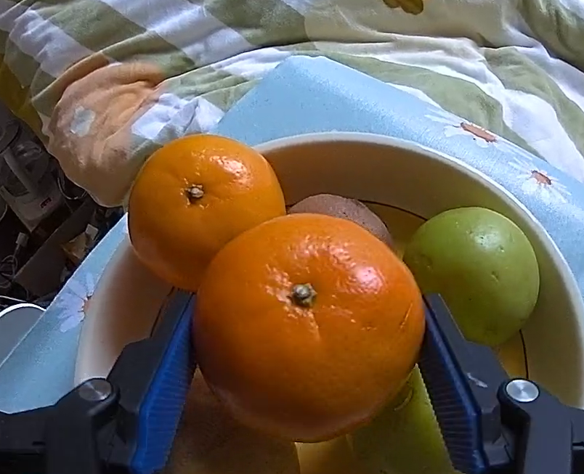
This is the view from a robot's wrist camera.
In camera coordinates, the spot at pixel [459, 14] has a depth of 476 millimetres.
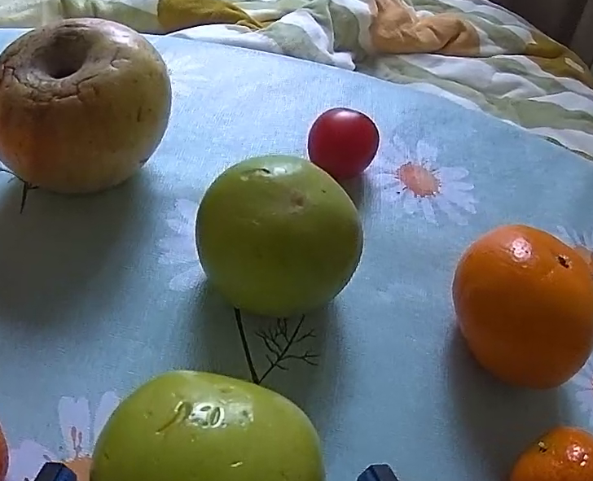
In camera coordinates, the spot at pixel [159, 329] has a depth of 157 millimetres.
